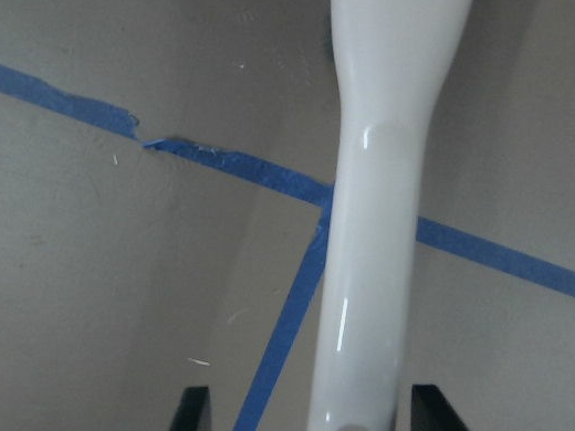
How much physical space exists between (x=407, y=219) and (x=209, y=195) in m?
0.090

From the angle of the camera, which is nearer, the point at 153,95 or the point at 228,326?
the point at 153,95

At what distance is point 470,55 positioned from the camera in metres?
0.184

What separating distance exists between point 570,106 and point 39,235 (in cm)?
21.1

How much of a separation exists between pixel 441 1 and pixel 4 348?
0.221 metres

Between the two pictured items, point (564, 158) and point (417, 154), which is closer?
point (417, 154)

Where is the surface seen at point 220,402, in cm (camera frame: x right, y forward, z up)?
(-3.0, 22.8, -8.4)

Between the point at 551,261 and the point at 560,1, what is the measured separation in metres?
0.097

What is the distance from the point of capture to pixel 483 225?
0.662 feet

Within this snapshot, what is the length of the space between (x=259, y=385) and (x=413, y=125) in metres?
0.141

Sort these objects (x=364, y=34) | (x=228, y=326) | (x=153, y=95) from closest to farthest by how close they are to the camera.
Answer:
(x=364, y=34) → (x=153, y=95) → (x=228, y=326)

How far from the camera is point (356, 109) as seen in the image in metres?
0.135

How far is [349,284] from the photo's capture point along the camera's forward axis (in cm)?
13.6

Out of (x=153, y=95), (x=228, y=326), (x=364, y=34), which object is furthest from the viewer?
(x=228, y=326)

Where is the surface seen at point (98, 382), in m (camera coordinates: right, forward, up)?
(-0.085, 0.227, -0.075)

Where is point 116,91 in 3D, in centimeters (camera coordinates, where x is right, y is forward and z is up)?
(-6.4, 19.1, 4.7)

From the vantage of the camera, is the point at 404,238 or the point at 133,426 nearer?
the point at 404,238

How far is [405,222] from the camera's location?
0.137m

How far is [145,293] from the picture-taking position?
214 mm

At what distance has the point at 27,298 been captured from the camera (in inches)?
8.52

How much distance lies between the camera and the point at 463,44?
183mm

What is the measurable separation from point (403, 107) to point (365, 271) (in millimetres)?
44

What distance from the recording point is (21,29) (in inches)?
7.30
